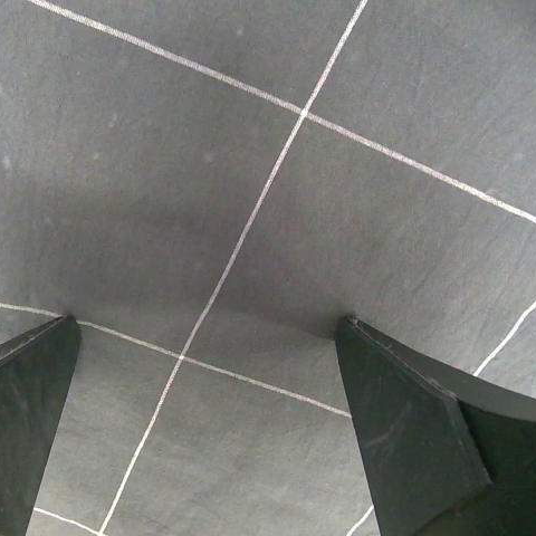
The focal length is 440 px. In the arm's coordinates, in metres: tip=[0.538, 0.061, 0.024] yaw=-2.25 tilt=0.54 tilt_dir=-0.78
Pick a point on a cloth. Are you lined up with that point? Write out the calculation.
Cloth: pixel (239, 168)
Where the gripper would land: (207, 324)
Gap right in the picture ~ 0.010 m
Gap up in the picture ~ 0.053 m
Picture right, in the arm's axes = (cos(yaw), sin(yaw)) = (cos(-2.25), sin(-2.25)) = (-0.628, -0.778)
Picture up, in the arm's axes = (-sin(yaw), cos(yaw)) = (0.778, -0.628)
Move = gap right * picture right + gap up * picture up = 0.010 * (-0.628, -0.778) + 0.053 * (0.778, -0.628) = (0.035, -0.041) m
Goal = tip + move = (0.538, 0.061) + (0.035, -0.041) = (0.573, 0.020) m
Length of the move = sqrt(0.035**2 + (-0.041)**2) = 0.054 m
Lined up (within 0.02 m)? 0.054 >= 0.02, so no
